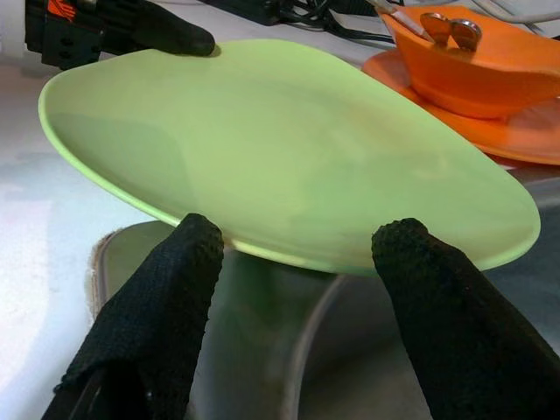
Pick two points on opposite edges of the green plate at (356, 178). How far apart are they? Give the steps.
Real size ≈ 21.3 cm
Opposite edges: (69, 71), (530, 244)
Size in the image = √((530 - 69)² + (244 - 71)²) = 492 px
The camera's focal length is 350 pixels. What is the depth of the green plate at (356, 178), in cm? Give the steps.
Distance = focal length × real size / size in the image = 350 × 21.3 / 492 = 15.2 cm
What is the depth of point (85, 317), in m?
0.12
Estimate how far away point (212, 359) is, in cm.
10.9
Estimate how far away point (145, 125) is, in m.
0.17
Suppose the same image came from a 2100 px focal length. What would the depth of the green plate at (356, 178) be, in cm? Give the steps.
Distance = focal length × real size / size in the image = 2100 × 21.3 / 492 = 90.9 cm
